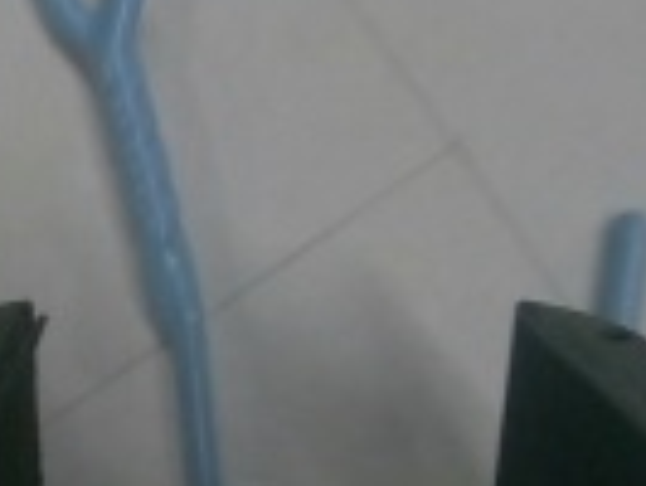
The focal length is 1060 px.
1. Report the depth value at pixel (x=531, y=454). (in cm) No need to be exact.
The camera is 9 centimeters from pixel (x=531, y=454).
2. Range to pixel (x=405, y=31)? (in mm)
132 millimeters.
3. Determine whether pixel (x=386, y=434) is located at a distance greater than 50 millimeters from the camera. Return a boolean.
True
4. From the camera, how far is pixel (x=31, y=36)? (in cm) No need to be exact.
I'd estimate 13 centimeters.
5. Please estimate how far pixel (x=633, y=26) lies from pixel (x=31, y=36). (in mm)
Just about 72 millimeters.
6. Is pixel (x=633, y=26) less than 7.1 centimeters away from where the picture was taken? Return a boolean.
False
